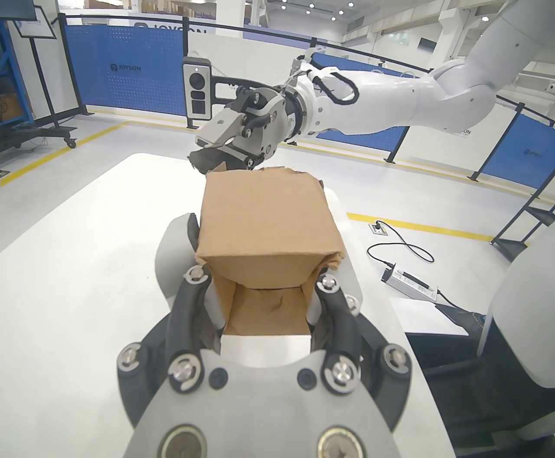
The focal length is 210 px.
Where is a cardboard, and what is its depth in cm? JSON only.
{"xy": [269, 236], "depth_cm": 10.3}
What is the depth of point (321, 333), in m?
0.080
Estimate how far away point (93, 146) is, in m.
1.968
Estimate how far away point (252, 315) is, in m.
0.126
